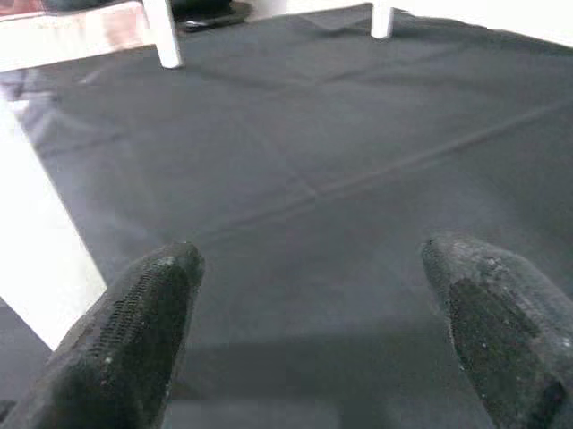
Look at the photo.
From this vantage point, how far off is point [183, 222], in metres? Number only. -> 0.303
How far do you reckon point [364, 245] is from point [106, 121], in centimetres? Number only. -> 34.4
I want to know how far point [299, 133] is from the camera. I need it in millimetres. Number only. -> 397
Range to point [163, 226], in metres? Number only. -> 0.300
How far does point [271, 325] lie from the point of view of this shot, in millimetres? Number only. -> 229
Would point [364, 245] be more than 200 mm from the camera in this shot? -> yes
